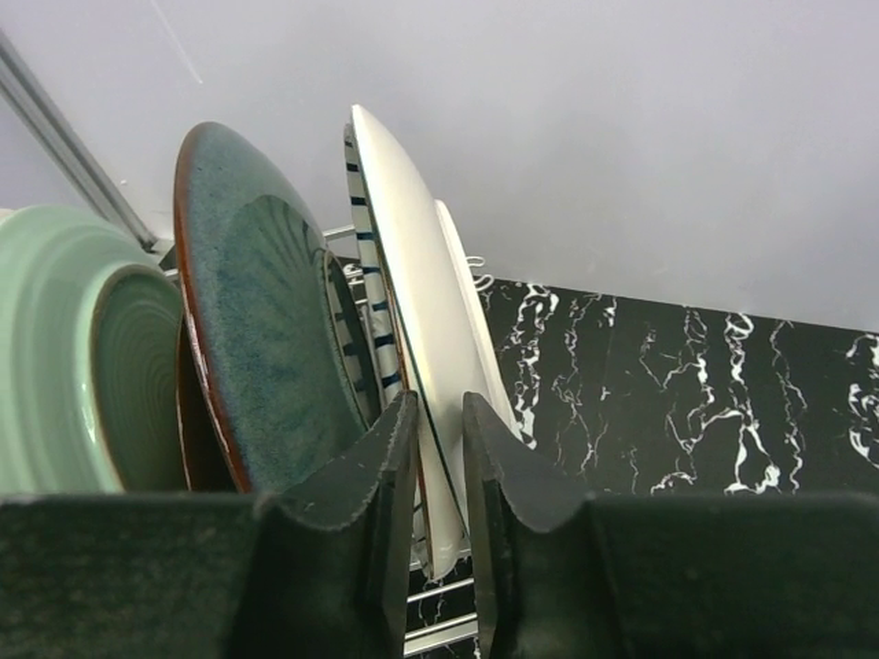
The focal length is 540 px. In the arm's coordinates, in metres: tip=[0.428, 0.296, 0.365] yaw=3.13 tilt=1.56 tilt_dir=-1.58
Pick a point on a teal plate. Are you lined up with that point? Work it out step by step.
Teal plate: at (276, 332)
Where the gripper would land, going straight down: (439, 407)
Gap right in the image ≈ -0.049 m
Gap up in the image ≈ 0.025 m
Image right, in the arm's axes = (cos(yaw), sin(yaw)) = (cos(3.13), sin(3.13)) = (-1.000, 0.012)
Image up, in the arm's axes = (-sin(yaw), cos(yaw)) = (-0.012, -1.000)
Move = gap right * image right + gap up * image up = -0.049 * (-1.000, 0.012) + 0.025 * (-0.012, -1.000) = (0.049, -0.026) m
Goal = tip + move = (0.428, 0.296) + (0.049, -0.026) = (0.477, 0.270) m
Length of the move = sqrt(0.049^2 + (-0.026)^2) = 0.055 m
Lined up (within 0.02 m)? 0.055 >= 0.02, so no
